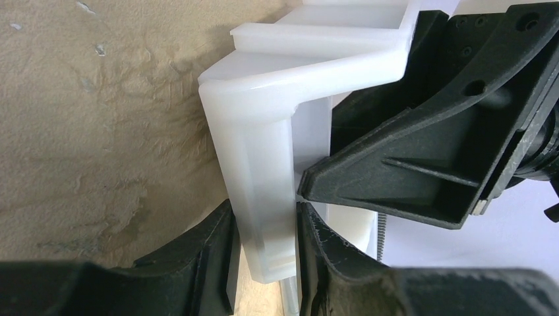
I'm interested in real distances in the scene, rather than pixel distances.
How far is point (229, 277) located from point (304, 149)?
0.064 m

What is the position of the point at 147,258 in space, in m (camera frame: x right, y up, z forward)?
(-0.036, -0.026, 0.075)

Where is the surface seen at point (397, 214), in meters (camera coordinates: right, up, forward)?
(0.053, -0.025, 0.132)

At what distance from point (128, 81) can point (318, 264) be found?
9.8 cm

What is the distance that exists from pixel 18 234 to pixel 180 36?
9.7cm

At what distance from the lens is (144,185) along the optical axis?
0.120 m

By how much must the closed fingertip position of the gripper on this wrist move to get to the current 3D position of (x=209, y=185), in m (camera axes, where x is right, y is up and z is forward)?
(-0.033, 0.011, 0.006)

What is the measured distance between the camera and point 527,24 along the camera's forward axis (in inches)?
4.47

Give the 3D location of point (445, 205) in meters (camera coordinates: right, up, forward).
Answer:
(0.080, -0.022, 0.139)

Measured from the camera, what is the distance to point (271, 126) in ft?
0.347

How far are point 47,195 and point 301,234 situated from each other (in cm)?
9.1

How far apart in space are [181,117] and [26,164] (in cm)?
6.2

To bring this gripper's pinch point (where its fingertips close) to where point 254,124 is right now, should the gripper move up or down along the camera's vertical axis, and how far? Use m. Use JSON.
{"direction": "up", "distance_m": 0.037}

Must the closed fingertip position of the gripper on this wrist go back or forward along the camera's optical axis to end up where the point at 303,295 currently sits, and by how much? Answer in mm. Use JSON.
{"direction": "back", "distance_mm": 36}

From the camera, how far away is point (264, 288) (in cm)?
21.6

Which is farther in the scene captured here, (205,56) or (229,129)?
(205,56)

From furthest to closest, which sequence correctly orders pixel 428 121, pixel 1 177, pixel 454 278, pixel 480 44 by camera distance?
pixel 480 44 → pixel 428 121 → pixel 1 177 → pixel 454 278

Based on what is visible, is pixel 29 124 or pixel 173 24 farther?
pixel 173 24

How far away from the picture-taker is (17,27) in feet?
0.262

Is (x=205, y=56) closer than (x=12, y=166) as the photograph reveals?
No

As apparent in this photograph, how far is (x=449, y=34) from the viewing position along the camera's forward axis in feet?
0.513

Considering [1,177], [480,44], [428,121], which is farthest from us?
[480,44]

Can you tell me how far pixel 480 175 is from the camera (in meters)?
0.127

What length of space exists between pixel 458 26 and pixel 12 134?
0.653 feet

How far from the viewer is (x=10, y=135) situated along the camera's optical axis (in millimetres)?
80

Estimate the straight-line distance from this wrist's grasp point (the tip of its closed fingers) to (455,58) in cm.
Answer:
12.9

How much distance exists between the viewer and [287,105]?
101 mm
